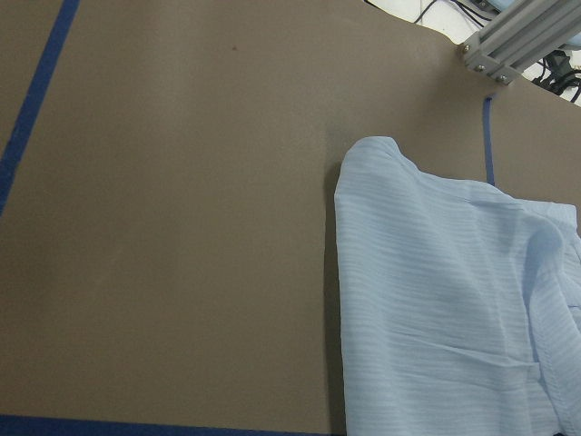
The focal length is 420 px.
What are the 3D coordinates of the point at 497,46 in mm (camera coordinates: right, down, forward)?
(211, -178, 432)

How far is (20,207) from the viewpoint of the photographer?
246 mm

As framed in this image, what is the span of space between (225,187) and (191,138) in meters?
0.043

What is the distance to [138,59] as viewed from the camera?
307mm

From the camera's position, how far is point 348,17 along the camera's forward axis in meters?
0.412

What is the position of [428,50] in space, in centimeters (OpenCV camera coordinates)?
(14.5, -18.0, 44.7)

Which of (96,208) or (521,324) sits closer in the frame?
(96,208)

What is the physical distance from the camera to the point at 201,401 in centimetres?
25.4

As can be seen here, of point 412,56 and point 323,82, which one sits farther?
point 412,56

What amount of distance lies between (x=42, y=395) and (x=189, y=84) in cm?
22.4

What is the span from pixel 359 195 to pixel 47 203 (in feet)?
0.729

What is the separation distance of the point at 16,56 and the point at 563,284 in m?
0.506

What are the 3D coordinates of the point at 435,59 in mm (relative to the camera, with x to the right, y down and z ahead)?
(153, -171, 448)

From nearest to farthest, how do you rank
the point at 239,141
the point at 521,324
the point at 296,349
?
the point at 296,349
the point at 239,141
the point at 521,324

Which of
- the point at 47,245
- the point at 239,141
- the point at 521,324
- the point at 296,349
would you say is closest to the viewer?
the point at 47,245

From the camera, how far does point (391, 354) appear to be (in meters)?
0.314

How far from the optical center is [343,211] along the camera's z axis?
337 mm

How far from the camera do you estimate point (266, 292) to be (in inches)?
11.51

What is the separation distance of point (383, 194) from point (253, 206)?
0.115 meters

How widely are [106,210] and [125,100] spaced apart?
0.268ft

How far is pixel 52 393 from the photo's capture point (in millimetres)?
225

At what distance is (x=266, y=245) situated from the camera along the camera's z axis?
303 millimetres

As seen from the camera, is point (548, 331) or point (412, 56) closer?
point (548, 331)
